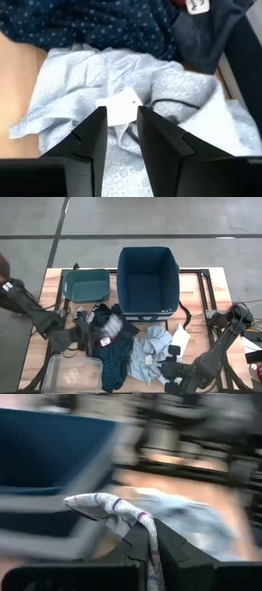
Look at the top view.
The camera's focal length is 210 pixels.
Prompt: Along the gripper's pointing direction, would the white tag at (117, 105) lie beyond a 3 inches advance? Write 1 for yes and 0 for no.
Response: 1

